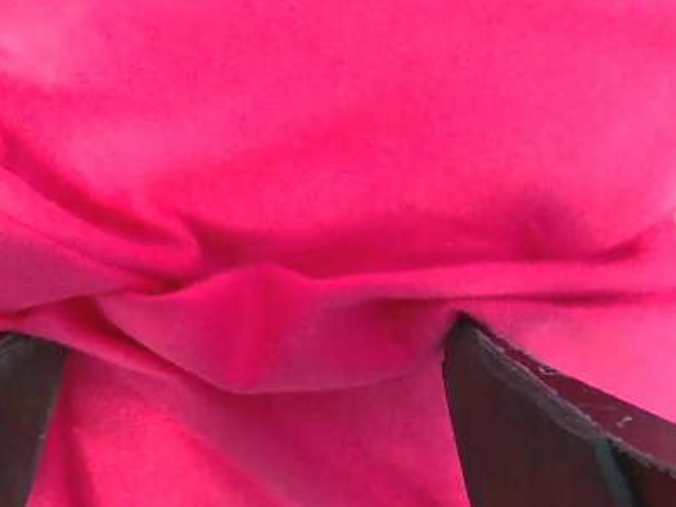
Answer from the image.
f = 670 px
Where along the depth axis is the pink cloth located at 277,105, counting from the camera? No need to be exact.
around 134 millimetres
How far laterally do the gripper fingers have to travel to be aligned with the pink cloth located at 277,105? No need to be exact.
6 millimetres right
